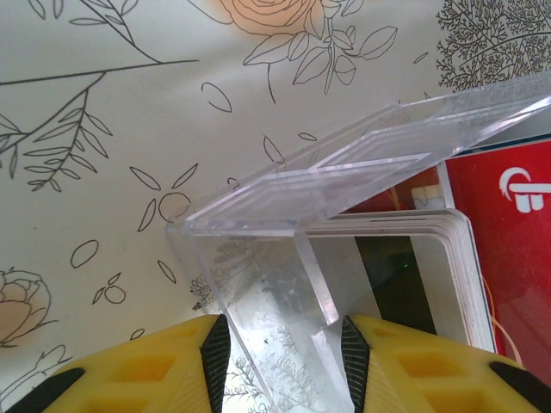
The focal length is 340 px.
> How far is the surface at (192, 198) to the surface at (256, 88) (meters)? Tell me briefly.
About 0.039 m.
> The surface at (256, 88): more than 0.13 m from the lens or not? Answer yes or no.
No
> How far away from the viewer does the surface at (52, 130) sit (meters)? Tell me briefly.
Roughly 0.080 m from the viewpoint.
> Depth comparison between the surface at (402, 297) and the surface at (355, 137): which is farther? Tell me briefly.
That would be the surface at (355, 137).
> Distance from the surface at (402, 297) to the surface at (52, 130) (meters)? Tell me briefly.
Roughly 0.092 m.
